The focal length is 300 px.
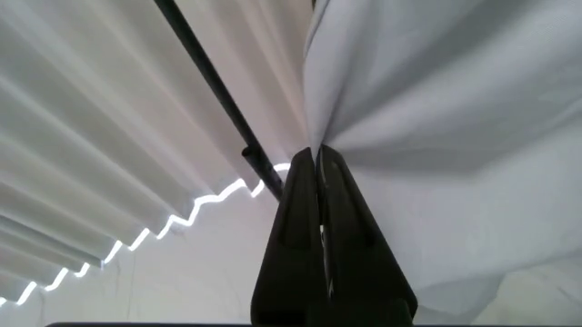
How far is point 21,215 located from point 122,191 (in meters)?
0.39

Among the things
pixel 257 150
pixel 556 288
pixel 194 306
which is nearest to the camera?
pixel 257 150

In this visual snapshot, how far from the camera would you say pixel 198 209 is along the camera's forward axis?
155.1 cm

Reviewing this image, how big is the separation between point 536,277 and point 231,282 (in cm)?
106.1

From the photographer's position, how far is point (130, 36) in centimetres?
92.9

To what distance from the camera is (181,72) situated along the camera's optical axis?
1.05m

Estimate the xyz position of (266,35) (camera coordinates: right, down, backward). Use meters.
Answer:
(-0.082, -0.464, -1.036)

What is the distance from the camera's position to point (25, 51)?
88.3cm

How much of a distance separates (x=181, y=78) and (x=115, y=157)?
1.512ft

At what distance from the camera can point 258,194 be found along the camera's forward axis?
1.48 meters

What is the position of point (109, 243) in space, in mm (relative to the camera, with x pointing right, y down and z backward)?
(-937, 401, -1508)

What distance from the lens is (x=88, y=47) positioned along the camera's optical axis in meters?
0.92

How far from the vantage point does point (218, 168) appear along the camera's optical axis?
56.73 inches

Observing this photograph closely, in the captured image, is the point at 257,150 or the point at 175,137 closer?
the point at 257,150

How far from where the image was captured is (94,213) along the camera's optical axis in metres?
1.35

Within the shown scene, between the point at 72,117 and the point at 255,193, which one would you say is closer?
the point at 72,117

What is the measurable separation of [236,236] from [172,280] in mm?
351

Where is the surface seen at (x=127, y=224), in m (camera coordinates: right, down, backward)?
(-0.820, 0.295, -1.473)

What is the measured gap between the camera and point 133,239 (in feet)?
5.05

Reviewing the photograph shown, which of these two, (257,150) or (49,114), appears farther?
(49,114)

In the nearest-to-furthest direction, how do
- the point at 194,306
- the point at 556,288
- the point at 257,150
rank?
the point at 257,150
the point at 556,288
the point at 194,306

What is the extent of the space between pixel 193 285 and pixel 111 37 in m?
1.01

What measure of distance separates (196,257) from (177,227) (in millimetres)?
244
